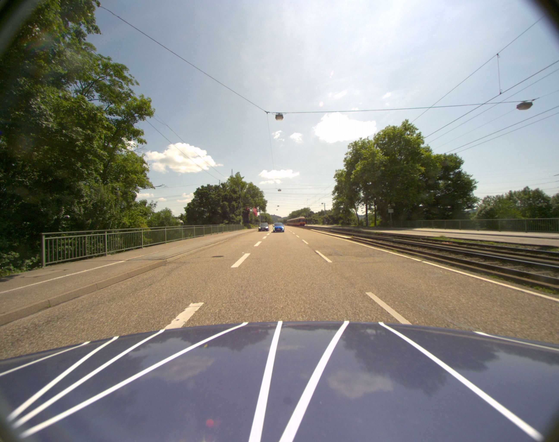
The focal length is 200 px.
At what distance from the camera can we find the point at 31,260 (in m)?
8.87

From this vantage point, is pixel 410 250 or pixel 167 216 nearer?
pixel 410 250

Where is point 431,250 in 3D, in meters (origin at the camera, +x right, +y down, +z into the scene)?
(8.36, 1.48, 10.86)

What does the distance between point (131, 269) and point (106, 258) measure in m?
3.63

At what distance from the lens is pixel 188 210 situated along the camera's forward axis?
46.1 metres

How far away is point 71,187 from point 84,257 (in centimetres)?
294

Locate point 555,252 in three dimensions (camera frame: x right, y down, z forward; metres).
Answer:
(11.83, 1.28, 8.46)

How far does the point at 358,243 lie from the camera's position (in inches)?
516

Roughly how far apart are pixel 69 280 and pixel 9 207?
5.10m

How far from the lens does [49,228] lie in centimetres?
864

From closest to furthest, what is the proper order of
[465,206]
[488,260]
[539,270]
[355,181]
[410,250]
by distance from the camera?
[539,270] → [488,260] → [410,250] → [355,181] → [465,206]

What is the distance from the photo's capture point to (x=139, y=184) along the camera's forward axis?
52.1 ft

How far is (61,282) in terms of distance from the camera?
570cm

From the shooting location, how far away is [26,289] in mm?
5072

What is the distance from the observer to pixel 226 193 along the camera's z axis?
149 ft

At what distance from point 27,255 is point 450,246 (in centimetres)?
2184

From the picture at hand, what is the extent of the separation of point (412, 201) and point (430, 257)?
2909cm

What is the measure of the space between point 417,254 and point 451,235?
13523 mm

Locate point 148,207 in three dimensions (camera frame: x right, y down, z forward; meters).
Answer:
(-13.45, -1.58, 19.95)

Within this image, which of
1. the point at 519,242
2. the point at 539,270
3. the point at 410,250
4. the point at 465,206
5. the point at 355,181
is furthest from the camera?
the point at 465,206

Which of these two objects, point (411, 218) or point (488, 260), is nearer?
point (488, 260)

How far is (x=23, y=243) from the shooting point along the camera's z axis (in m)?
8.38

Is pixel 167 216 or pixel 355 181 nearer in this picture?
pixel 167 216
